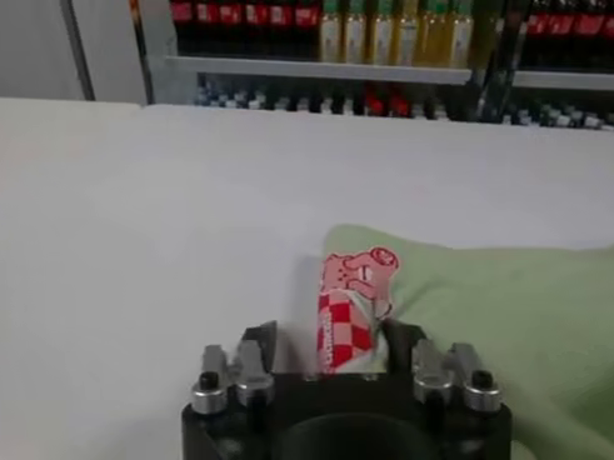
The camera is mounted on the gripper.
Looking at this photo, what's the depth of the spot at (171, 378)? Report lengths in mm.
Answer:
Around 218 millimeters.
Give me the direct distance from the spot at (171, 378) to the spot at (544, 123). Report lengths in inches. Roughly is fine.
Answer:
Roughly 55 inches in a straight line.
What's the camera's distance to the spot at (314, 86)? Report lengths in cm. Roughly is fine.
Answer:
It's 147 centimeters away.
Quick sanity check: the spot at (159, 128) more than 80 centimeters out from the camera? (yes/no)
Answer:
no
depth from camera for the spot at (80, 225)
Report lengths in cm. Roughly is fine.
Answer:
About 34 centimeters from the camera.
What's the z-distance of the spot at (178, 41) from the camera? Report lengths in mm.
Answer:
Its depth is about 1234 millimeters.
